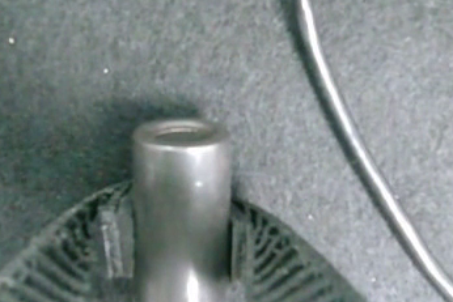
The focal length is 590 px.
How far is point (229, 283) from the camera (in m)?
0.119
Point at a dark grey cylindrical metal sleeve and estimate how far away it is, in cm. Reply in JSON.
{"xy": [181, 218], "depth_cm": 10.9}
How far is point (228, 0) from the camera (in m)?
0.123
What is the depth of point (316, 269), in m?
0.099
